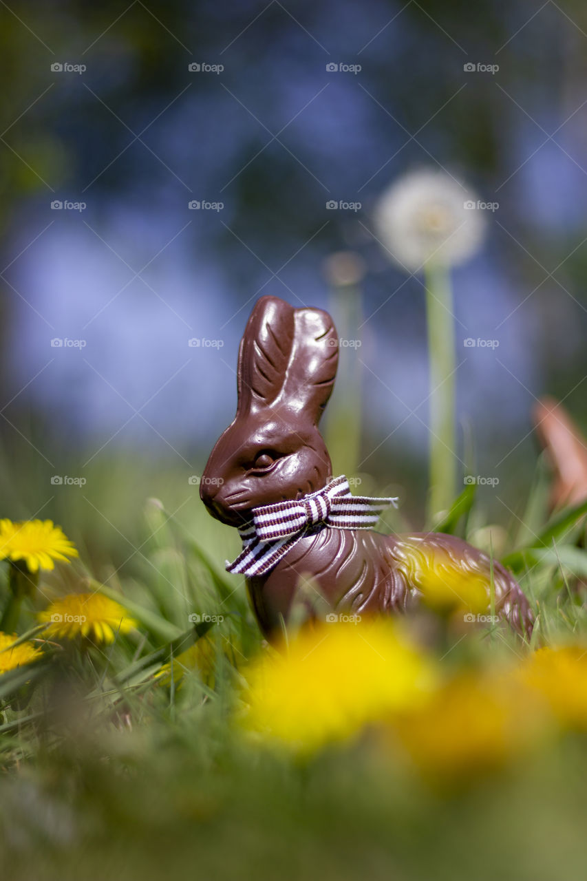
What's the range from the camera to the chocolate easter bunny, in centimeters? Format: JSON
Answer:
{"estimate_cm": 34.3}
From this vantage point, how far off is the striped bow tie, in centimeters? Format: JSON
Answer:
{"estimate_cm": 33.7}
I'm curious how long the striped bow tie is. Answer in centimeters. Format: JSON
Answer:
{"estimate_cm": 5.8}
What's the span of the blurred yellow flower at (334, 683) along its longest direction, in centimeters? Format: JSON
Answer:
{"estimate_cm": 4.1}
